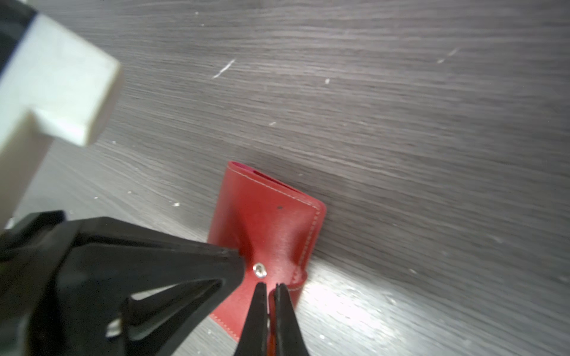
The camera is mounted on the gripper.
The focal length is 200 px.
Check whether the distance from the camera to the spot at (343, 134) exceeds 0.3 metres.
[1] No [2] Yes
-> [1] No
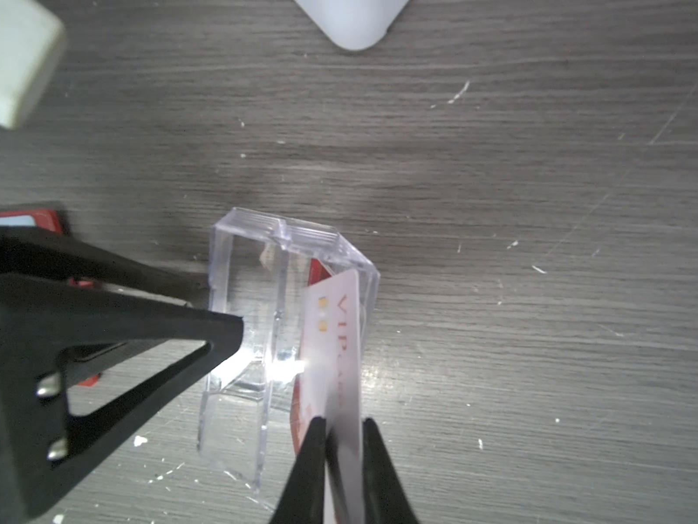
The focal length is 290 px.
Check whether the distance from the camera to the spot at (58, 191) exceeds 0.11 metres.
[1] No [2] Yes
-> [2] Yes
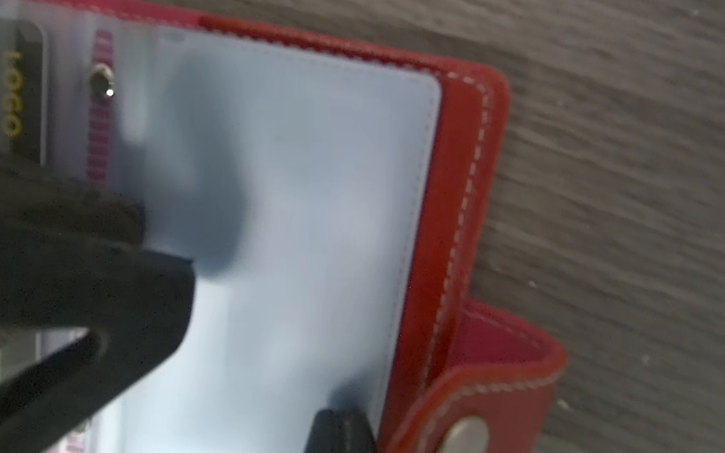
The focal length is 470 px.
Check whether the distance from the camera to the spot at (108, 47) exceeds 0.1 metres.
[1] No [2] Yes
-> [1] No
